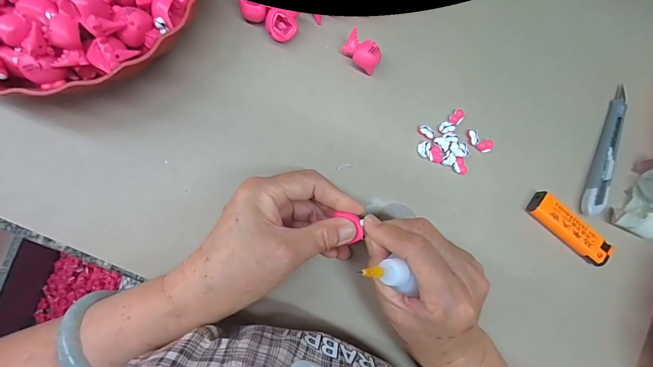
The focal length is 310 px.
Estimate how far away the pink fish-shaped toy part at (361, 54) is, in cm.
26.6
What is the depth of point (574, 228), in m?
0.270
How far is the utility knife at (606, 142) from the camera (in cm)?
29.4
